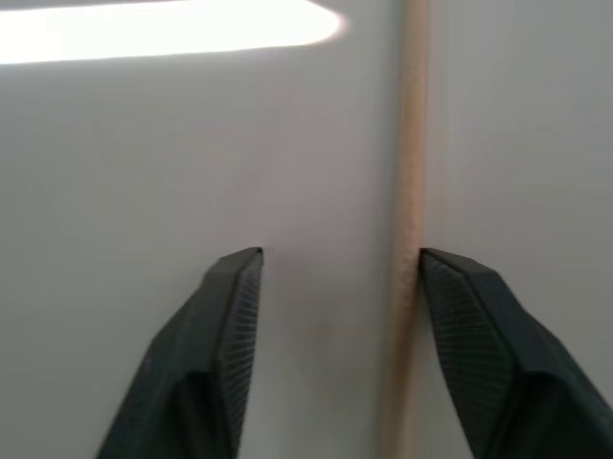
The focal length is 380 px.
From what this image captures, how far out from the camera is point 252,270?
91mm

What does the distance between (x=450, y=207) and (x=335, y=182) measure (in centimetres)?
3.3

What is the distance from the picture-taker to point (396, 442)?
9.3 centimetres

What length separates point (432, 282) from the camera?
94 millimetres

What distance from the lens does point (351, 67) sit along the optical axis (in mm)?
115

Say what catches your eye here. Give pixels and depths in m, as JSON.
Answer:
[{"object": "wooden chopstick", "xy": [409, 191], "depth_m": 0.102}]

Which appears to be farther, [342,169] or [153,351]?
[342,169]

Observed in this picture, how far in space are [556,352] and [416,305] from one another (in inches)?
1.50

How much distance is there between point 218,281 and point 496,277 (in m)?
0.06

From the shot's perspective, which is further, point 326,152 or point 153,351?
point 326,152

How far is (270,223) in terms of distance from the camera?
10.9 centimetres

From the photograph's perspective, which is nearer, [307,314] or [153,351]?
[153,351]

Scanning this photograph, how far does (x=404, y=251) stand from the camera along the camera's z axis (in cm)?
9.9

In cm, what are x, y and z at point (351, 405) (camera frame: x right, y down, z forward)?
(1.1, 4.4, 9.6)

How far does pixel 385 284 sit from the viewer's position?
0.10m

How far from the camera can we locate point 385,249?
10.3cm

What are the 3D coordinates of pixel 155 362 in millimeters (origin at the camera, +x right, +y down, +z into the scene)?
(-25, 22, 63)

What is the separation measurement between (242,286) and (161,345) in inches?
0.77
